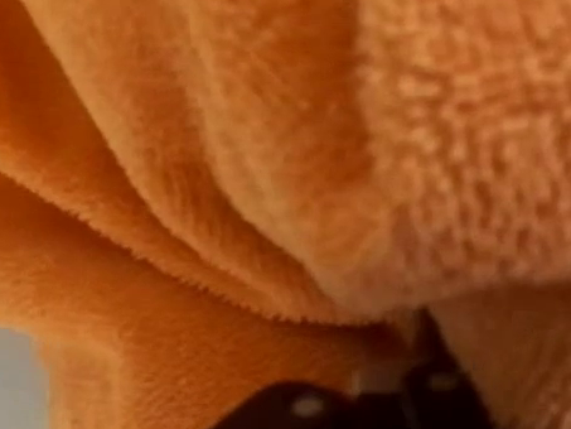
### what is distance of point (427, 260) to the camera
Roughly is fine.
4 inches

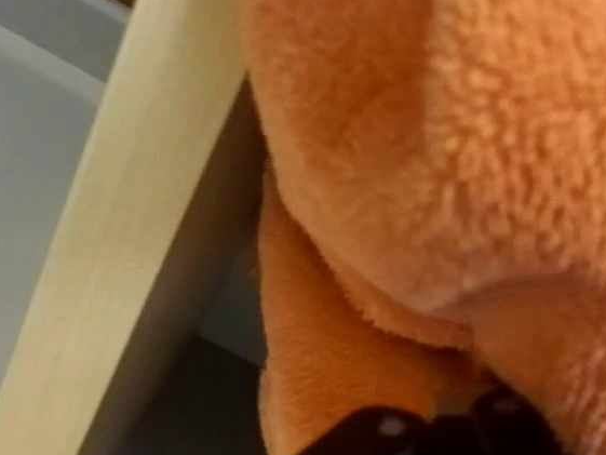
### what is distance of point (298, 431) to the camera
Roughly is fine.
6 inches

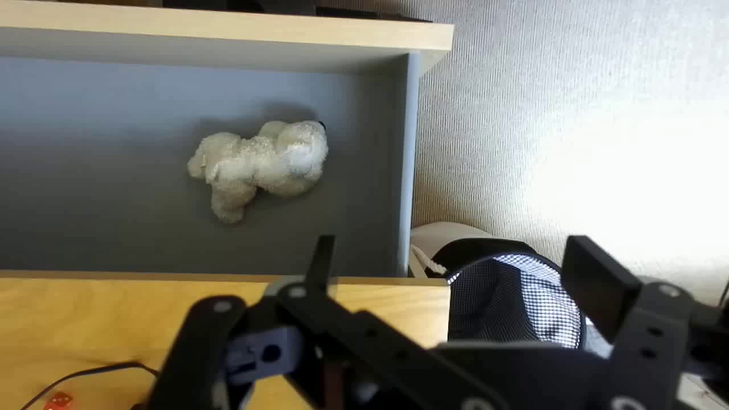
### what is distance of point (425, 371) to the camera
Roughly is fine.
3 inches

